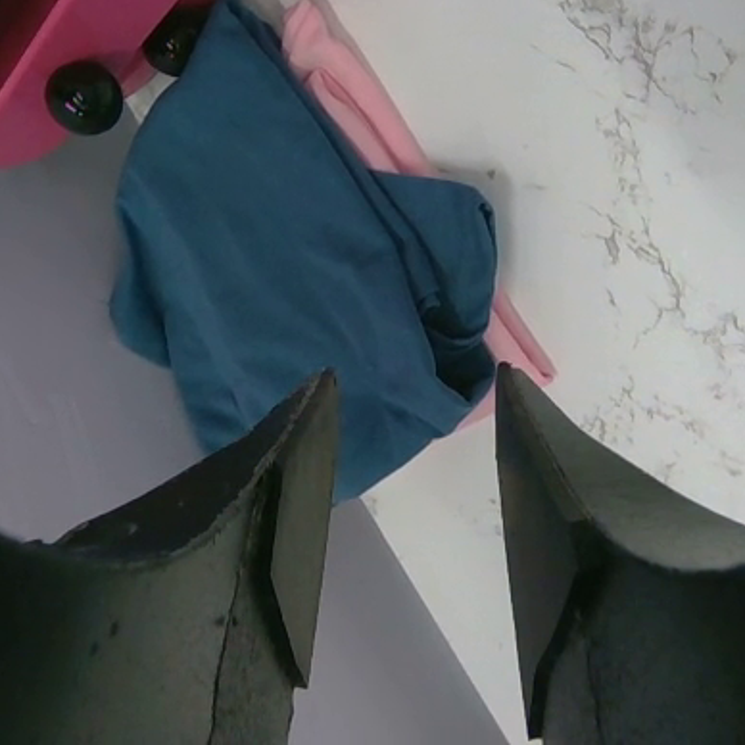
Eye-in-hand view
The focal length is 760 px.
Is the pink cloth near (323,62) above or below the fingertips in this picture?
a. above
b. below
a

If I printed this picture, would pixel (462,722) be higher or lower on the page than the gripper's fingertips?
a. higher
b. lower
b

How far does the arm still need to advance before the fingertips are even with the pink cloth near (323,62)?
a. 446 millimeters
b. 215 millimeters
b

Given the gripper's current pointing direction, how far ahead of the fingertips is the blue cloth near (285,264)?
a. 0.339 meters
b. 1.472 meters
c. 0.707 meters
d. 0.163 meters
d

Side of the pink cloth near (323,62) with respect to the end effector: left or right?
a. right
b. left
b

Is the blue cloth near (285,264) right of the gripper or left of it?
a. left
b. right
a

